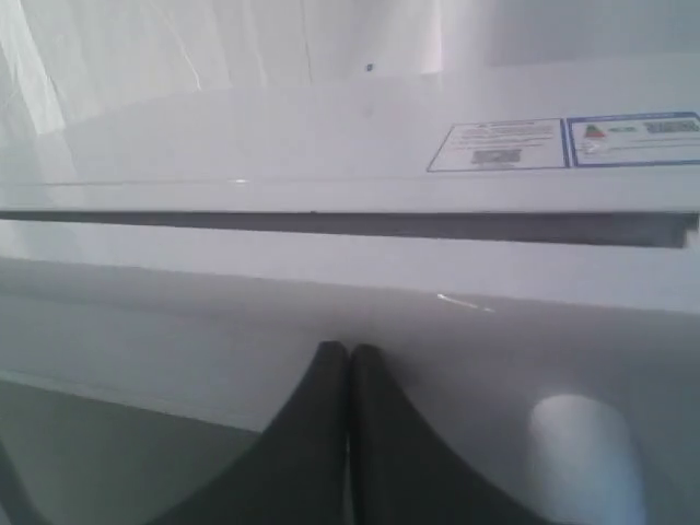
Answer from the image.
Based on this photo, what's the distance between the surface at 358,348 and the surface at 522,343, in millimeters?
It comes to 32 mm.

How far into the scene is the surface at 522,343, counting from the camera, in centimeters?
10.3 cm or so.

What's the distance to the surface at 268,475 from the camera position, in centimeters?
Looks like 7.0 cm.

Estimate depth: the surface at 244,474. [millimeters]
Approximately 71 mm.

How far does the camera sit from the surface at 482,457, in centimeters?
It's about 11.9 cm away.

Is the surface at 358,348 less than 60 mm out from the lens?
no

